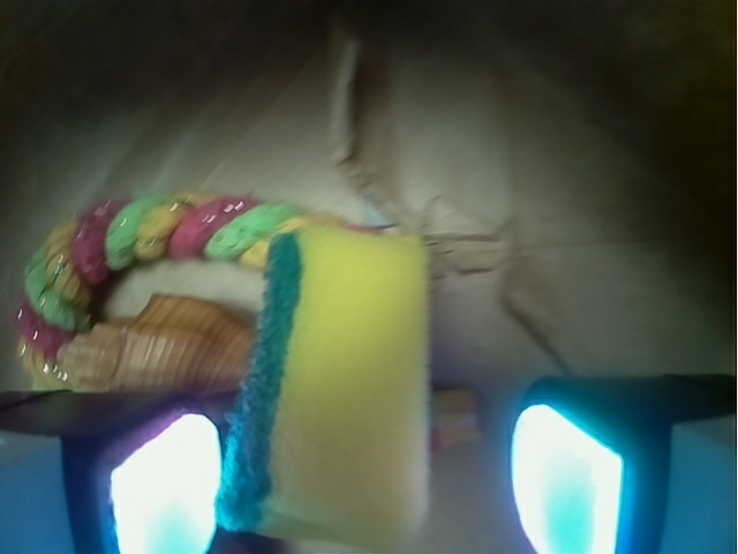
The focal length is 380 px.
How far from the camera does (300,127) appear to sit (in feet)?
0.35

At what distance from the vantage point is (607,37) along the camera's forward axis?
0.316 feet

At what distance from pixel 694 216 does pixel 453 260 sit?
0.07 meters

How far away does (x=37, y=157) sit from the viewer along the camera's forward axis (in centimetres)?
11.7

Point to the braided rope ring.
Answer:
(138, 238)

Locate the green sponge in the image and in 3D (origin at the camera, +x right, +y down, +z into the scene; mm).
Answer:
[334, 391], at (-3, 19, 65)

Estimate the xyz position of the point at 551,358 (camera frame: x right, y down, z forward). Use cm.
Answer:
(5.1, 1.9, 9.4)

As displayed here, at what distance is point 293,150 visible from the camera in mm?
106

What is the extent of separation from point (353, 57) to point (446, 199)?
49 mm

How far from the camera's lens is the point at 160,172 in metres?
0.11

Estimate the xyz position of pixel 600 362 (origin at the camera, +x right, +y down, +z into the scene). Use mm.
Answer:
(63, 20, 92)

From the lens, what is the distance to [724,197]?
90 millimetres

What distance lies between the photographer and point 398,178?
0.10 meters

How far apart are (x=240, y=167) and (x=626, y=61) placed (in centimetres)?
11.1

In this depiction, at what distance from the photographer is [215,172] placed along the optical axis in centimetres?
10.8

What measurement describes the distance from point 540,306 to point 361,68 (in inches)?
3.17
